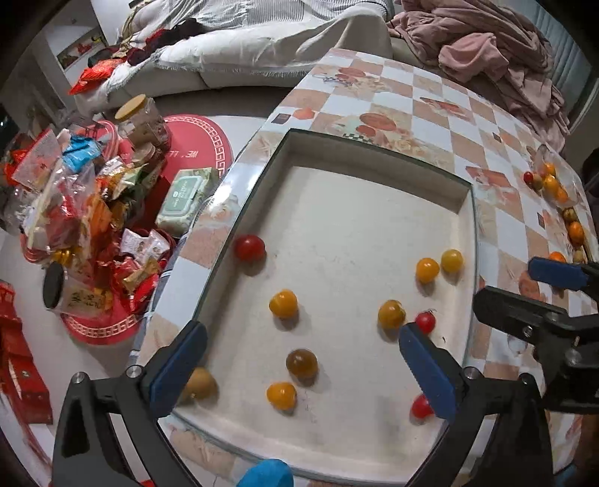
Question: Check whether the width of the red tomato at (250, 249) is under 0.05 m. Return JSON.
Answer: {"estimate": true}

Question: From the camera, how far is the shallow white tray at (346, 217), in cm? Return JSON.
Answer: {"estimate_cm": 21.4}

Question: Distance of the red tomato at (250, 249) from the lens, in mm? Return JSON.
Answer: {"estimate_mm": 188}

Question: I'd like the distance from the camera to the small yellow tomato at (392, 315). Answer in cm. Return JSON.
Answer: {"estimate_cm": 16.0}

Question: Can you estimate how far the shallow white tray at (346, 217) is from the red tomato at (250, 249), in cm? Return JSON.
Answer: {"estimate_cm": 9.4}

